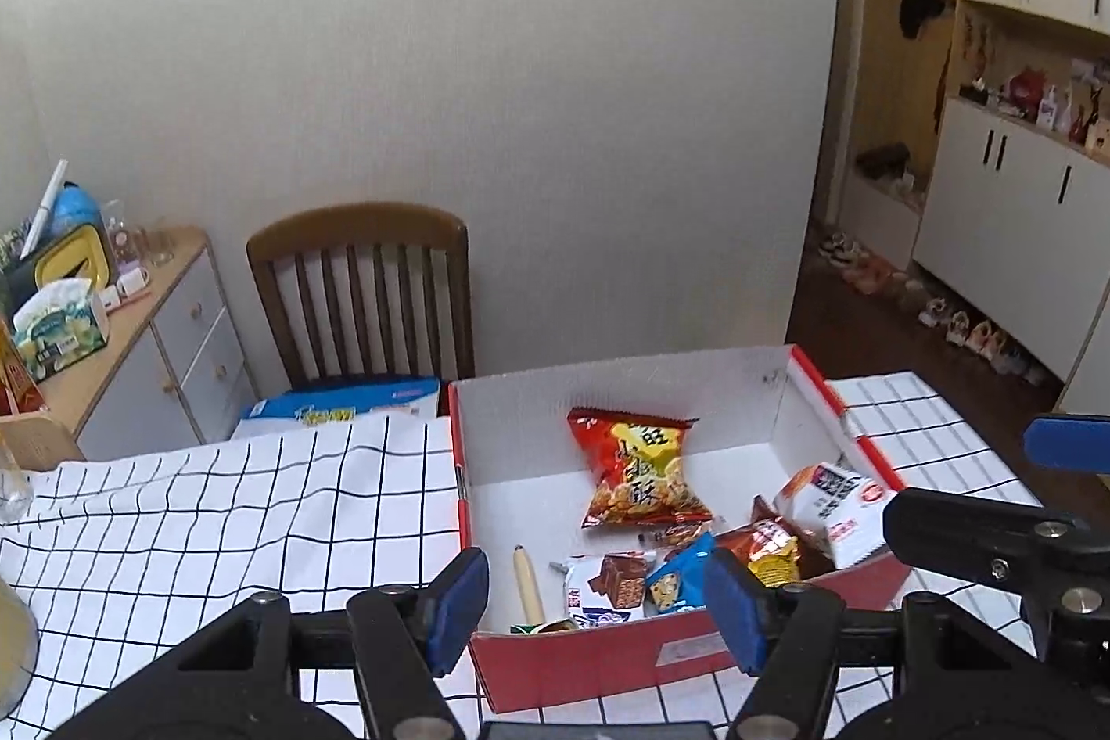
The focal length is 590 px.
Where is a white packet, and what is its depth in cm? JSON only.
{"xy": [834, 504], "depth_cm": 33.0}
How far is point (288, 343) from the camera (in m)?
1.073
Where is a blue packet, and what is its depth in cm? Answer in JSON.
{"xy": [677, 579], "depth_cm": 35.9}
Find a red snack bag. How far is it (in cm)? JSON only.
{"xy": [639, 468], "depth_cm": 42.1}
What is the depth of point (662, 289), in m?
1.261
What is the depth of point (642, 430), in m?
0.439
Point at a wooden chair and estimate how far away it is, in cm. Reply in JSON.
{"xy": [365, 297], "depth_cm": 107.3}
